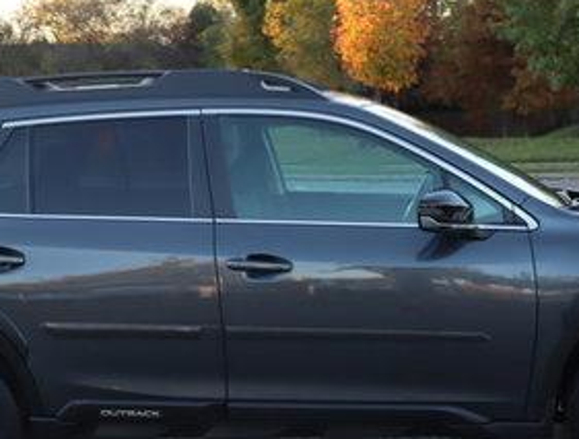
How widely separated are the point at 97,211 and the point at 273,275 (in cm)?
82

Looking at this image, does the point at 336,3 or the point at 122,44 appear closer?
the point at 336,3

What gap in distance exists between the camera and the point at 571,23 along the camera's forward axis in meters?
35.4

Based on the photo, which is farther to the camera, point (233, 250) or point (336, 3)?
point (336, 3)

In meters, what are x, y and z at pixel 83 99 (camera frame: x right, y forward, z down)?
(-0.90, 5.50, -0.52)

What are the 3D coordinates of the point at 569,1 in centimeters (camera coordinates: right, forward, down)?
(772, 3488, -600)

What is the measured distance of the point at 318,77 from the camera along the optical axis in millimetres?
46577

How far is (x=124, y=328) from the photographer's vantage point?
16.9 feet

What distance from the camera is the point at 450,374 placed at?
5.07 m

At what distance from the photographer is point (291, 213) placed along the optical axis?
524cm

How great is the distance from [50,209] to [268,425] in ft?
4.28

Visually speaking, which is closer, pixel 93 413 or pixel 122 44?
pixel 93 413

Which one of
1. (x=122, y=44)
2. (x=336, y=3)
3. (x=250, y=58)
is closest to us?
(x=336, y=3)

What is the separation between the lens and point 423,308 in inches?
198

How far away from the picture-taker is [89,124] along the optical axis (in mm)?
5433

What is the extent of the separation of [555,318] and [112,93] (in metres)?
2.16

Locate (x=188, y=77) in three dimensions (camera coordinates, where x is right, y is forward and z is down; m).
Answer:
(-0.45, 5.64, -0.63)

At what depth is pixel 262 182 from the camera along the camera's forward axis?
17.5 ft

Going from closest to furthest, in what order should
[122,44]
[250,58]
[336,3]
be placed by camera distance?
[336,3]
[250,58]
[122,44]

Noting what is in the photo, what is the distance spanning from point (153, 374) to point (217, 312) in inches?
15.3

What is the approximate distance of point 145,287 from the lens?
5145 millimetres

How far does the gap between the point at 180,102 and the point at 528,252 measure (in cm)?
162

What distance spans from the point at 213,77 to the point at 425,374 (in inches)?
64.6
